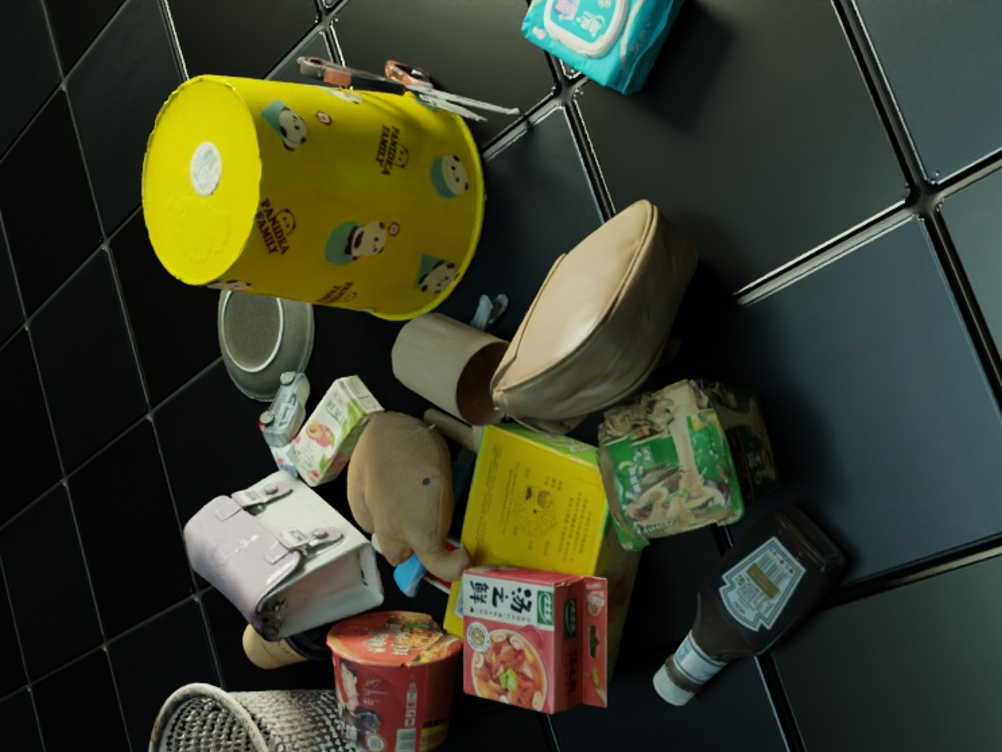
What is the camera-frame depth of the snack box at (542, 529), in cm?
111.8
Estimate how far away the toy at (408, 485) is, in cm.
118.6
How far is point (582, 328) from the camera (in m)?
0.947
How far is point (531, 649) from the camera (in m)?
1.040
